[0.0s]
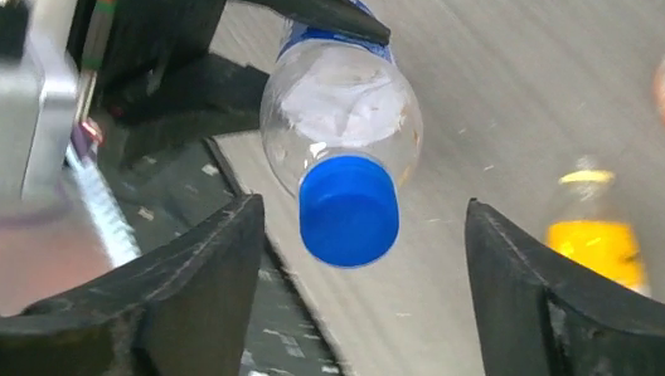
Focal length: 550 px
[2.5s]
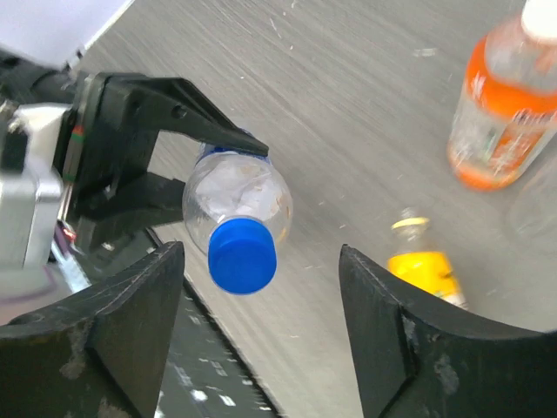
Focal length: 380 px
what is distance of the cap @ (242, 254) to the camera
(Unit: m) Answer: About 0.160 m.
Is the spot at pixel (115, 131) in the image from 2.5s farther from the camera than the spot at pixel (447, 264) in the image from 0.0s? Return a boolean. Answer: False
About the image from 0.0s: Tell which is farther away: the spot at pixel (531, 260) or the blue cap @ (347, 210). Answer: The blue cap @ (347, 210).
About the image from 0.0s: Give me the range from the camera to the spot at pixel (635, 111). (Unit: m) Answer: About 0.361 m.
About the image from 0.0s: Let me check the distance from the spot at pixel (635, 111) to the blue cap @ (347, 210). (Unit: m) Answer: About 0.296 m.
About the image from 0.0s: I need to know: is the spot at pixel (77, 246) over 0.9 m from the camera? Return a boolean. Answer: False
